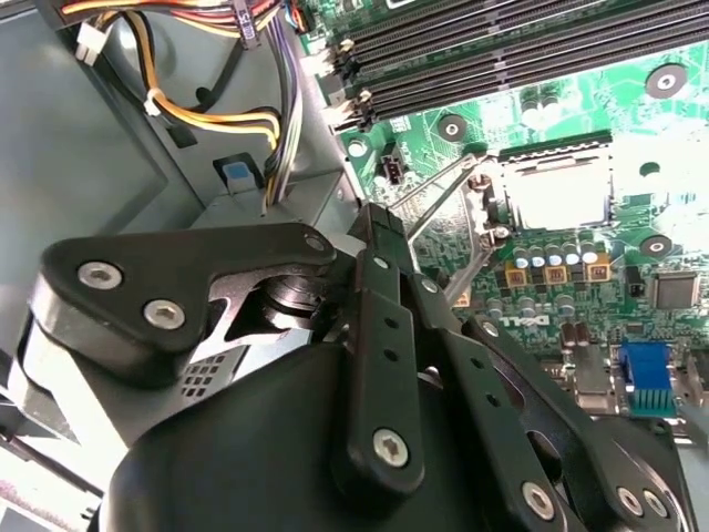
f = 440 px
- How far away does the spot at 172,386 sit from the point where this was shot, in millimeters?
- 74 mm or so.
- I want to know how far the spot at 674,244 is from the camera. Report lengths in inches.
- It's about 7.5 in away.
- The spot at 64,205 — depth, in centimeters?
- About 18.7 cm from the camera.
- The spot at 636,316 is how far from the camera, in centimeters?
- Somewhere near 22.3 cm.
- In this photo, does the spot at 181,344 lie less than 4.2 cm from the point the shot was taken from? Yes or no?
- No
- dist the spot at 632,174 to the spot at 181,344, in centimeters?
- About 18.0 cm apart.
